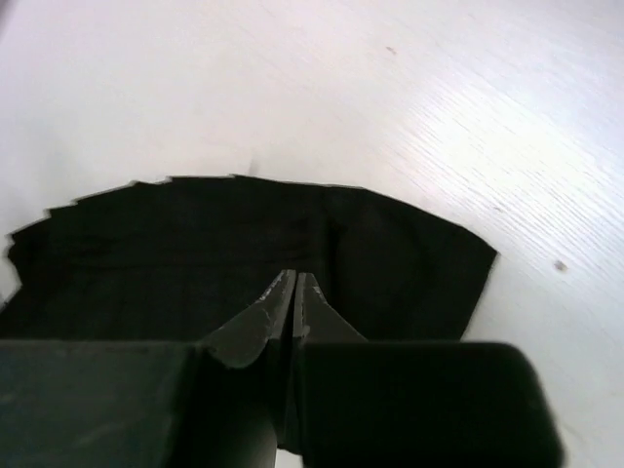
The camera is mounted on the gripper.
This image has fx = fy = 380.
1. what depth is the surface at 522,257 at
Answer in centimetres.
26.5 centimetres, roughly.
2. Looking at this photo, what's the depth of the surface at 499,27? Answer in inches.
The camera is 10.9 inches from the surface at 499,27.
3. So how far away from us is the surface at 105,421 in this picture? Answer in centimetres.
The depth is 3.0 centimetres.
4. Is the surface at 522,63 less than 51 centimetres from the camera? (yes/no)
yes
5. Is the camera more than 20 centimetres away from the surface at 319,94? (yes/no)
yes
